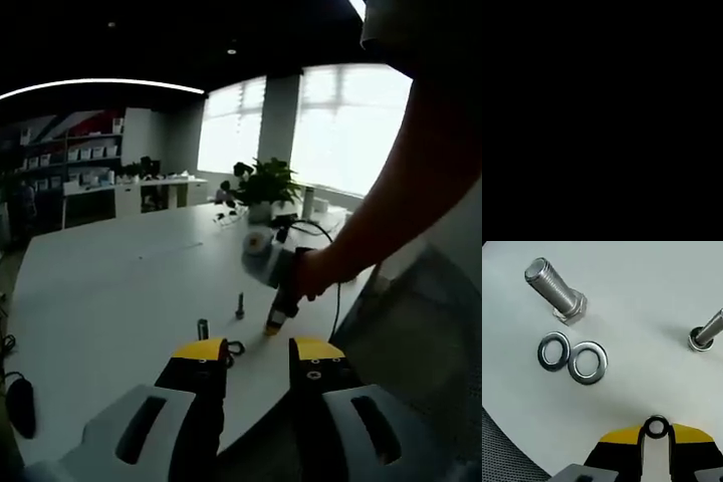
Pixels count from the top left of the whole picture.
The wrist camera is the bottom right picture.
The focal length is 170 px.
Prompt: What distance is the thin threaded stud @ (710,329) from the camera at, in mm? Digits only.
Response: 86

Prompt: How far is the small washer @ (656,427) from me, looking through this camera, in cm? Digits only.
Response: 12.5

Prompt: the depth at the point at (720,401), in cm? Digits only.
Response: 11.4

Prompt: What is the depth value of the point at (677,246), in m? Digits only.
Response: 0.140

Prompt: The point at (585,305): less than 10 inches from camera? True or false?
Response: True.

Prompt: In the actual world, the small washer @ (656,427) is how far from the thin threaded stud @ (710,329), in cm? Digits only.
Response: 8.5

